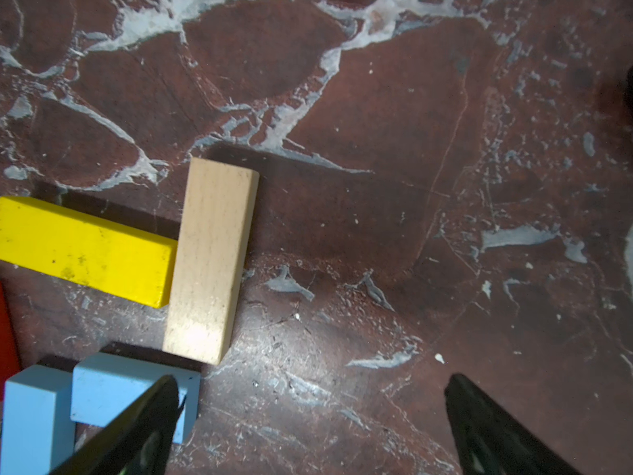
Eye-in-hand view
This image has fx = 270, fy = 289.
From the lens, pixel (306, 134) is about 133 mm away.
From where the picture was taken, pixel (591, 462) is about 144 mm away.
Looking through the camera, pixel (219, 273) is about 128 mm away.
Relative to the camera, pixel (561, 28) sits at a depth of 123 mm.
Pixel (612, 44) sits 122 mm from the camera.
The camera sees pixel (231, 336) at a depth of 145 mm.
The z-distance from the camera to pixel (337, 55) is 128 mm.
